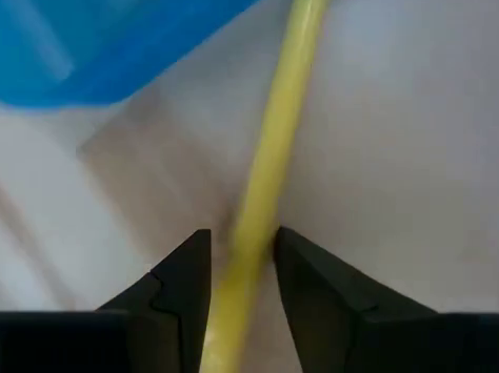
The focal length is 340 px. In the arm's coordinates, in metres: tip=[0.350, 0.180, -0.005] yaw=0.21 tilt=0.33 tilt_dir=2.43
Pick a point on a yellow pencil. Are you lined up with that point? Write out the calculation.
Yellow pencil: pixel (274, 142)
Going straight down, the gripper lands at: (248, 244)
Offset right in the picture ≈ 0.007 m
Offset up in the picture ≈ 0.033 m
Picture right, in the arm's axes = (cos(yaw), sin(yaw)) = (cos(0.21), sin(0.21)) = (0.978, 0.208)
Picture up, in the arm's axes = (-sin(yaw), cos(yaw)) = (-0.208, 0.978)
Move = offset right × picture right + offset up × picture up = 0.007 × (0.978, 0.208) + 0.033 × (-0.208, 0.978) = (0.000, 0.034) m
Target = tip + move = (0.350, 0.180) + (0.000, 0.034) = (0.350, 0.214) m
Distance to move = √(0.000² + 0.034²) = 0.034 m
Lined up (within 0.02 m)? 0.034 ≥ 0.02, so no
